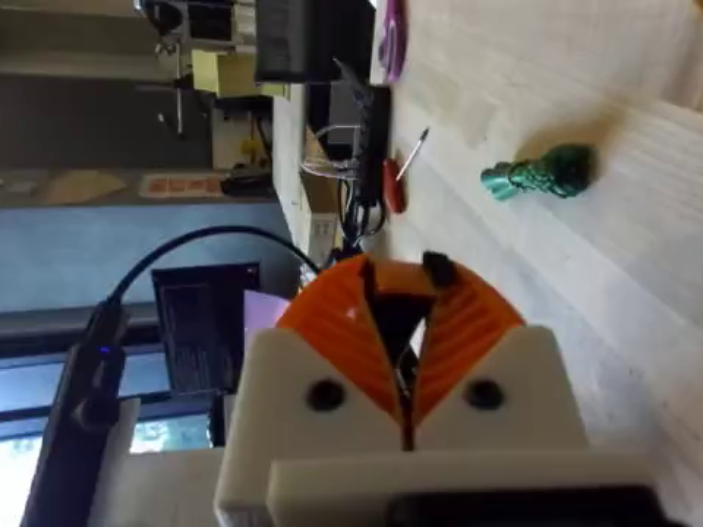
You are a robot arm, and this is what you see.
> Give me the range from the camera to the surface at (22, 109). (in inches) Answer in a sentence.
The range from the camera to the surface at (22, 109) is 189.2 in.
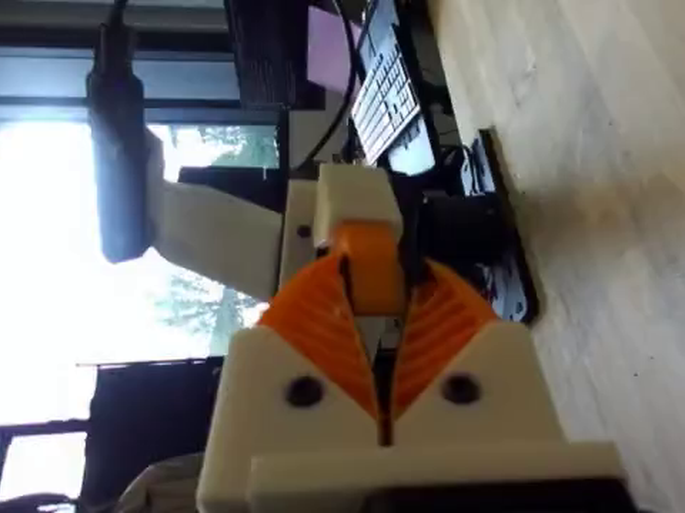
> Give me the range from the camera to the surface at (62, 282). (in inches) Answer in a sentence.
The range from the camera to the surface at (62, 282) is 110.0 in.
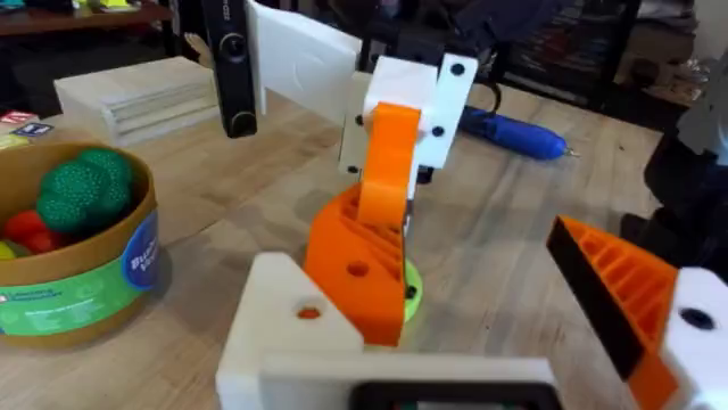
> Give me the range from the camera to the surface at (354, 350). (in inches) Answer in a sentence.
The range from the camera to the surface at (354, 350) is 3.8 in.
